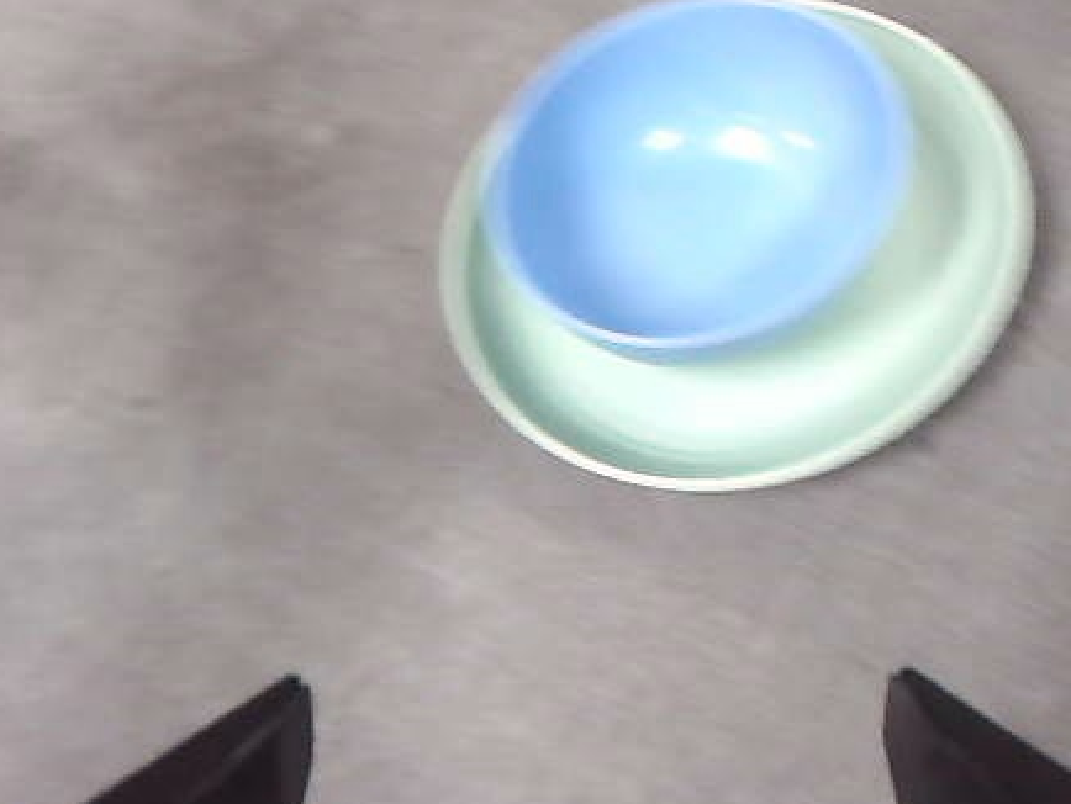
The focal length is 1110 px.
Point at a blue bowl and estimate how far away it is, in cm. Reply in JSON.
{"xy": [702, 168], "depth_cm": 43.4}
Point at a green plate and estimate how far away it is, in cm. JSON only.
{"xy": [788, 408], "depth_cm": 38.4}
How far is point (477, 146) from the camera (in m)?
0.463
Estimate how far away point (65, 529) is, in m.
0.432
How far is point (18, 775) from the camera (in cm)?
39.6
